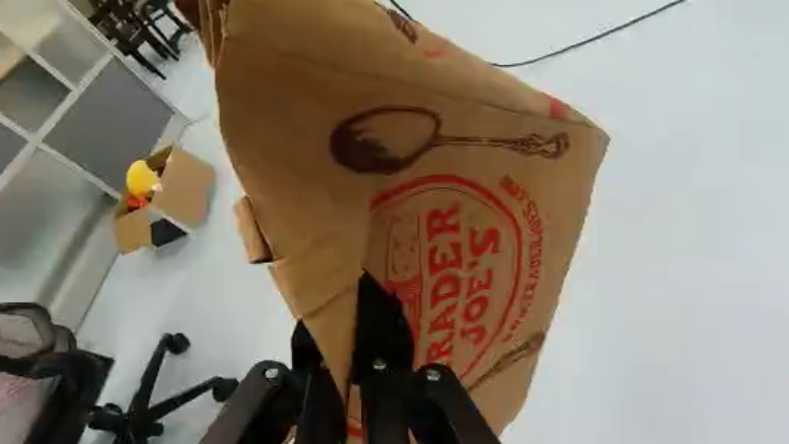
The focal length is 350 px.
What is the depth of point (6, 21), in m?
1.575
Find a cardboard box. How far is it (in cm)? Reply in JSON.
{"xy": [179, 205], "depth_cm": 175.9}
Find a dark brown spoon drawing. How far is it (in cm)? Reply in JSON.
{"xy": [382, 151], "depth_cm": 14.7}
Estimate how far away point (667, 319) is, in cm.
78.7
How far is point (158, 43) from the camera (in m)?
4.744
